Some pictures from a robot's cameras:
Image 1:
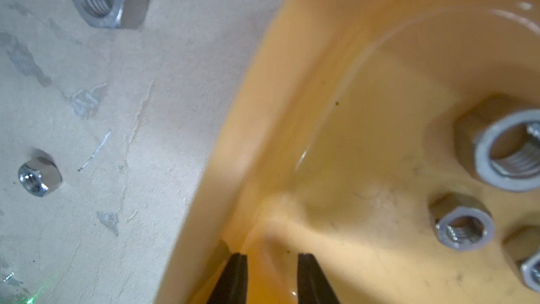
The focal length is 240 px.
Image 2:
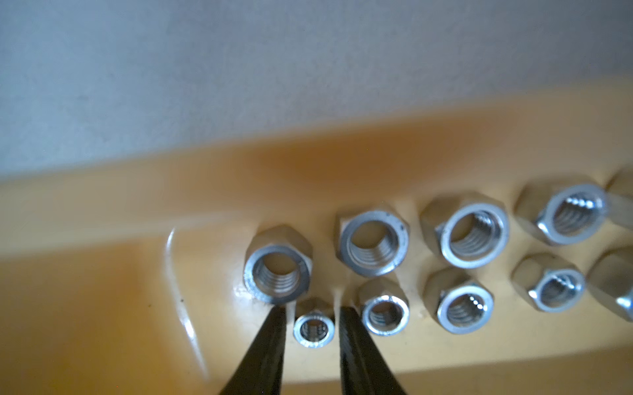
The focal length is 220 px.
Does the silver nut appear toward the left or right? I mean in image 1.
left

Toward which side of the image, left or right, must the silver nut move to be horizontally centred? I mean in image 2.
left

